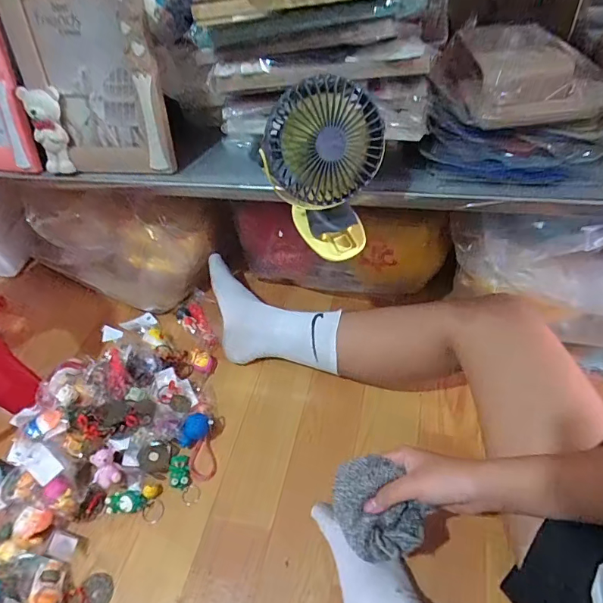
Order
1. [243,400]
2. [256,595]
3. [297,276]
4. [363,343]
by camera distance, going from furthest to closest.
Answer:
[297,276] → [243,400] → [363,343] → [256,595]

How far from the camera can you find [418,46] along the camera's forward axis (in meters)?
0.460

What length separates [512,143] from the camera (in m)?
0.488

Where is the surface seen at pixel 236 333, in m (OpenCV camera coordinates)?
(-0.102, 0.051, 0.679)

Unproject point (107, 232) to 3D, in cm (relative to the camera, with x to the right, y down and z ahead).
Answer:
(-33.8, -12.1, 75.2)

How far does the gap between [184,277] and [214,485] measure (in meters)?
0.345

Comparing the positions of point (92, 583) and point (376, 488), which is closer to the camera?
point (376, 488)

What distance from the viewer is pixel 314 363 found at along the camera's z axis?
0.654 metres

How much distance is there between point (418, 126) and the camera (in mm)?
479

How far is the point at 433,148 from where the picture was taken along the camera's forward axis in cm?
49.2

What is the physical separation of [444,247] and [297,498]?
423 mm

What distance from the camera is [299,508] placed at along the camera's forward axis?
21.79 inches

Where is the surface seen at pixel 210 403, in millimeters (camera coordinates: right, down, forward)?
(-137, 153, 649)

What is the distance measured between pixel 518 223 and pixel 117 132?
1.678ft

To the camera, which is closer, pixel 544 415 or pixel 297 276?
pixel 544 415

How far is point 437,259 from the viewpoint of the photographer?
68.4 centimetres

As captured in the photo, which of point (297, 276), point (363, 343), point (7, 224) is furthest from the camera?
point (7, 224)

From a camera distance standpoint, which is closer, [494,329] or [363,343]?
[494,329]

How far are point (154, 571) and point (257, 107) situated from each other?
564 millimetres

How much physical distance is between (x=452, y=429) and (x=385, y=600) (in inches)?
9.33

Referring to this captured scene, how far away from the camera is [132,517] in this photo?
0.560 meters

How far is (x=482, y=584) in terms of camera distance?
0.497m

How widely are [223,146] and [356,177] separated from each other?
0.256 m
